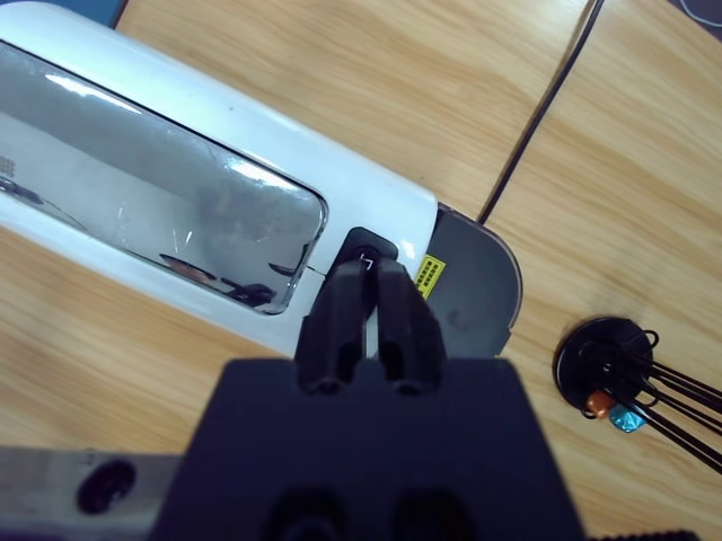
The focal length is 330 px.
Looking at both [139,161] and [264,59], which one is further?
[264,59]

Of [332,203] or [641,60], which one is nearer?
[332,203]

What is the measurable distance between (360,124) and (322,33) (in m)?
0.087

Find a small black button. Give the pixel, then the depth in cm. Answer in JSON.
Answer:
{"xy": [363, 249], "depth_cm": 12.2}

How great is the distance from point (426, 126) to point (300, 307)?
269mm

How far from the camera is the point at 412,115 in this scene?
1.059 feet

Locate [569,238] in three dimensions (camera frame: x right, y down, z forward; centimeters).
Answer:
(20.8, -4.9, 34.9)

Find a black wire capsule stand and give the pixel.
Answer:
[615, 365]

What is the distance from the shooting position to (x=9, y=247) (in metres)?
0.325

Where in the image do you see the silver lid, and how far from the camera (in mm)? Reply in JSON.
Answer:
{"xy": [158, 215], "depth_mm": 119}

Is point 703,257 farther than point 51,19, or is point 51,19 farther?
point 703,257

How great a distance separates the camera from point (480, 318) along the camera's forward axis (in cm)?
18.3

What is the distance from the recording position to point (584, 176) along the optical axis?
0.339 meters

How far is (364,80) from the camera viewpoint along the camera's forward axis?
1.036 ft

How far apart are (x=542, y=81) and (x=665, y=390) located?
1.217ft

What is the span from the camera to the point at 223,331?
1.146ft

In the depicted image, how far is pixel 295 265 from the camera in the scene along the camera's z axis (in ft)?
0.402

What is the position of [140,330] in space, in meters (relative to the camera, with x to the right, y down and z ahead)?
(-0.237, 0.047, 0.345)

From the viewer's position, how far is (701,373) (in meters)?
0.382

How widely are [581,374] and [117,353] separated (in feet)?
1.619
